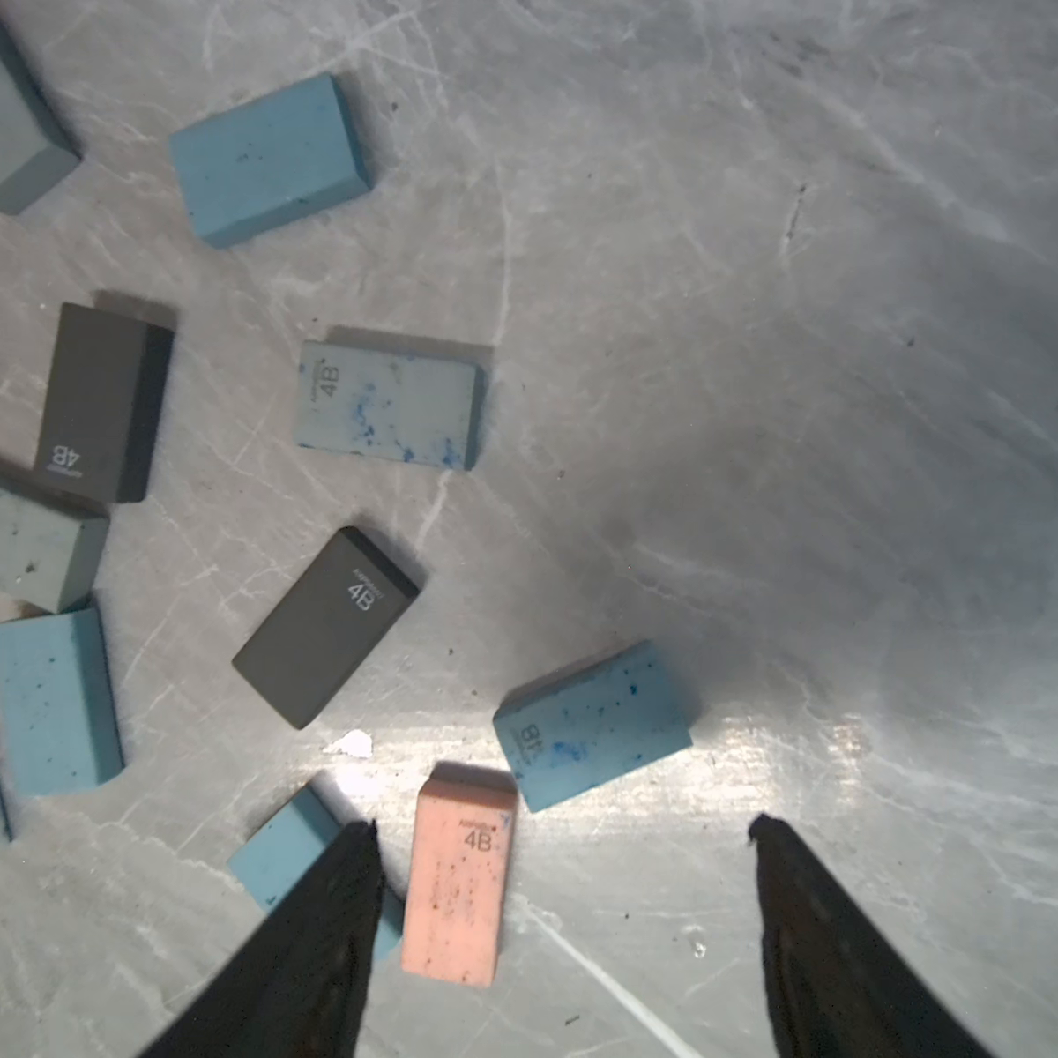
<question>Is a finger opening of 1cm wide enough for the dark eraser near (353, 592)? Answer yes or no.</question>
<answer>No.</answer>
<question>the move from the dark eraser near (353, 592) to the light blue eraser near (271, 160) in camera left/right, up/down, forward/back? [cm] Round it.</question>
<answer>Left: 2cm, up: 10cm and back: 0cm.</answer>
